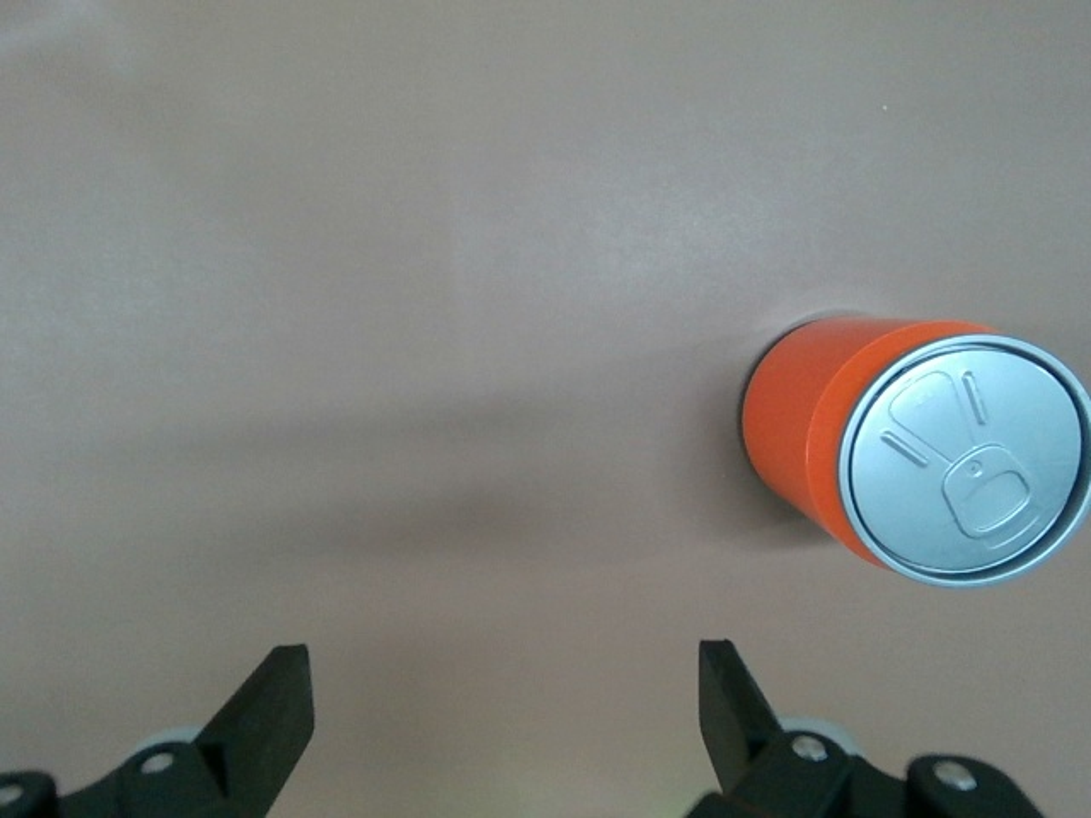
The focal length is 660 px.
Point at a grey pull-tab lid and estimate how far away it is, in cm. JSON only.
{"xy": [964, 476], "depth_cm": 41.6}
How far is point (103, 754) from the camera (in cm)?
70.0
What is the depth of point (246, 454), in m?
0.637
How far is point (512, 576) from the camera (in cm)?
65.1
